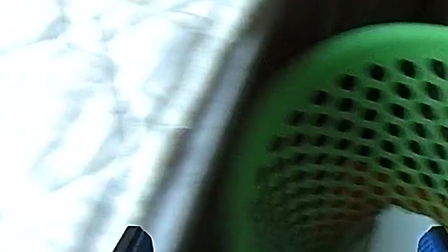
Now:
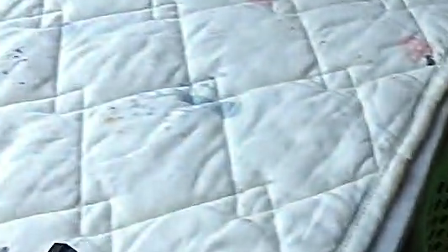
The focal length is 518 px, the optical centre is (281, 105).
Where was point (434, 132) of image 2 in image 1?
[227, 83]
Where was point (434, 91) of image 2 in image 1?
[226, 29]
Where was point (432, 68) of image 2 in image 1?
out of view
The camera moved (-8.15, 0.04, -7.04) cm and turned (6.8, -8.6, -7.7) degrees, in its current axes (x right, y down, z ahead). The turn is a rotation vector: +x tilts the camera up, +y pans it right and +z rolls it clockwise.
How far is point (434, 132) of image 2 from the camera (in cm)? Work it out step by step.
Same point in image 1: (227, 83)
Lens distortion: too large to triangulate
Depth: about 29.4 cm
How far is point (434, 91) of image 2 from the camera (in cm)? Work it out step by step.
Same point in image 1: (226, 29)
Lens distortion: too large to triangulate
Depth: about 30.4 cm
